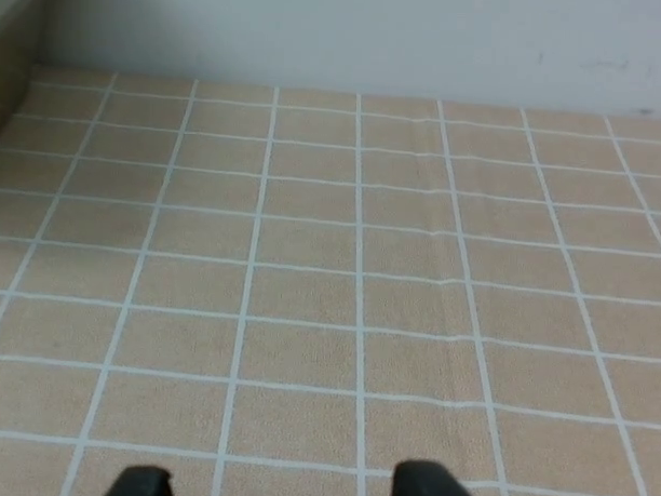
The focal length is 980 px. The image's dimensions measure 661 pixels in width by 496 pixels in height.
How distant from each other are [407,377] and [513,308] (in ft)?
0.234

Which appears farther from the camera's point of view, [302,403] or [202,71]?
[202,71]

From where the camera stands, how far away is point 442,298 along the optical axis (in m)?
0.429

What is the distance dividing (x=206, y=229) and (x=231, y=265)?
1.20 inches

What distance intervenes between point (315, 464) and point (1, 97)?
10.43 inches

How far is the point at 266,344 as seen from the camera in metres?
0.388

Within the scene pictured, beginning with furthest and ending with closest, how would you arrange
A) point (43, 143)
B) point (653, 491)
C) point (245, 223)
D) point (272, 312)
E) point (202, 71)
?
1. point (202, 71)
2. point (43, 143)
3. point (245, 223)
4. point (272, 312)
5. point (653, 491)

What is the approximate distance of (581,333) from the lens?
1.379 feet

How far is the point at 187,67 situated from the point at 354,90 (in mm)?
102

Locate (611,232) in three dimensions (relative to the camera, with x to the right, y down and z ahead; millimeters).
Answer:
(137, -7, 492)

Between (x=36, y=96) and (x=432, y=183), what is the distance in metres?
0.228

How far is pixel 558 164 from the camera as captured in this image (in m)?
0.548

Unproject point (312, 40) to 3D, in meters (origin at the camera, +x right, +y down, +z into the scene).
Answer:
(-0.011, -0.122, 0.583)

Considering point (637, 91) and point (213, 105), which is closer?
point (213, 105)

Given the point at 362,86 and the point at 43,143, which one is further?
the point at 362,86

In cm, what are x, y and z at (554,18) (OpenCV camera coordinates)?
(12.7, -13.0, 57.8)

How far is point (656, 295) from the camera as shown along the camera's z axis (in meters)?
0.451

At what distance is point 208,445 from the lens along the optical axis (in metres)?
0.338

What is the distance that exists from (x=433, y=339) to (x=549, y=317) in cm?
5.6

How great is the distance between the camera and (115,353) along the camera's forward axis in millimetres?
372

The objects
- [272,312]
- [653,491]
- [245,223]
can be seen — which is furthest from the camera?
[245,223]

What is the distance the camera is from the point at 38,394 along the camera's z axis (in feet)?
1.142

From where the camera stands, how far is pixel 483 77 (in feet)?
1.958
